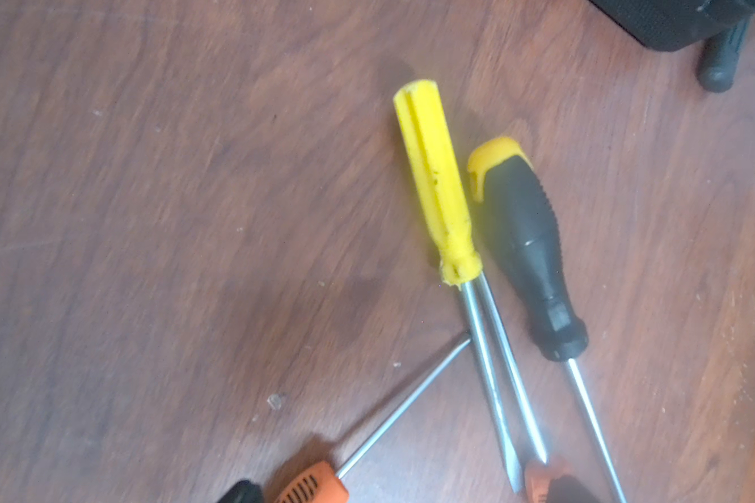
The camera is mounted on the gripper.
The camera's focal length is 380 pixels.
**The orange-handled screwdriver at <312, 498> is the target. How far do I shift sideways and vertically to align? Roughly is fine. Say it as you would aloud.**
Left three centimetres, then down three centimetres

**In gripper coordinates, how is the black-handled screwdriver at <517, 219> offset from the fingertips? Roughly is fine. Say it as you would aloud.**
Right four centimetres, then up four centimetres, then forward seven centimetres

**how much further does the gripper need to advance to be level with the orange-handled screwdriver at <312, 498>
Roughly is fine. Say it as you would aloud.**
Two centimetres

